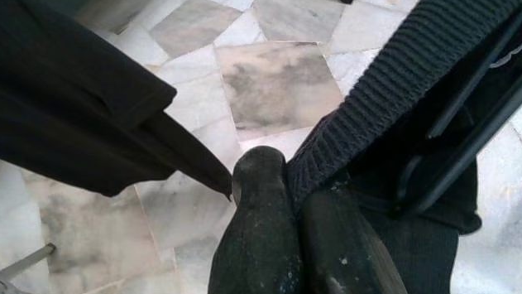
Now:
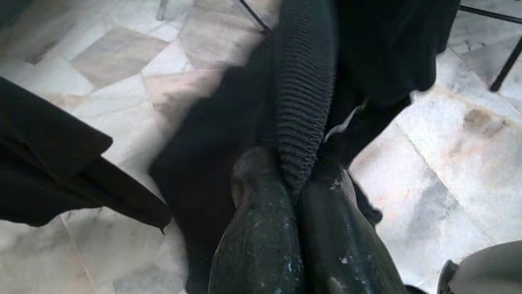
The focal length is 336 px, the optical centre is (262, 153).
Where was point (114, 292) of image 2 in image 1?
[175, 258]
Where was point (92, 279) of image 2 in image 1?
[156, 242]
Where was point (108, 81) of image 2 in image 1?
[182, 51]
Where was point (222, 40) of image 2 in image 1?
[297, 9]
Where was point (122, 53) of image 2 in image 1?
[196, 23]
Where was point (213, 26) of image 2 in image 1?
out of view
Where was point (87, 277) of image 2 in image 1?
[152, 239]
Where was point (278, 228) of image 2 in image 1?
on the gripper
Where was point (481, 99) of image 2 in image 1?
out of view
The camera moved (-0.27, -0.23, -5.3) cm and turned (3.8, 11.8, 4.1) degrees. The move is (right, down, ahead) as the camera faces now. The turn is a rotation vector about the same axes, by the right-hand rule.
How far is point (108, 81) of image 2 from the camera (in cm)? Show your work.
Match in image 1: (182, 51)
Lens distortion: small
Corrected for the turn = (182, 51) rotated by (-3.8, -11.8, -4.1) degrees = (99, 77)
Shift in x = 99 − 108 = -9 px, too small to triangulate
Depth ≈ 114.4 cm
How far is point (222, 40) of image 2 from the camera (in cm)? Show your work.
Match in image 1: (297, 9)
Lens distortion: small
Corrected for the turn = (297, 9) rotated by (-3.8, -11.8, -4.1) degrees = (218, 35)
Shift in y = 35 − 40 = -5 px, too small to triangulate
Depth ≈ 118.5 cm
